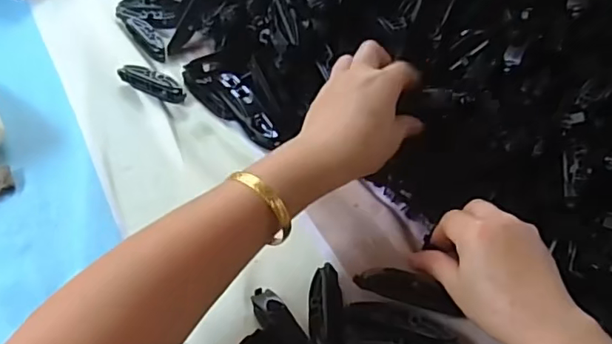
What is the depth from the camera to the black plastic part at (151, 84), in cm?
53.5
